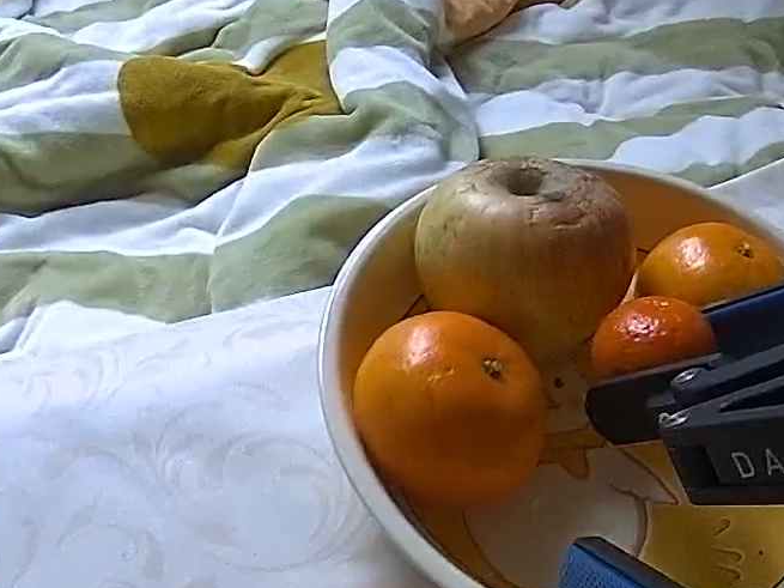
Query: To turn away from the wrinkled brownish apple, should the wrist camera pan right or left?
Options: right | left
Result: left
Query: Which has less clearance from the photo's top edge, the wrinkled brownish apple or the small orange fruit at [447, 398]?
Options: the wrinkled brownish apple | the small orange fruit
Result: the wrinkled brownish apple
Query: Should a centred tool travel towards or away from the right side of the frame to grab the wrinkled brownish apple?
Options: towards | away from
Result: towards
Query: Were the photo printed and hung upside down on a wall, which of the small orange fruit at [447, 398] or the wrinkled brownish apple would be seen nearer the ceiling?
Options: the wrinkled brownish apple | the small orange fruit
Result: the small orange fruit
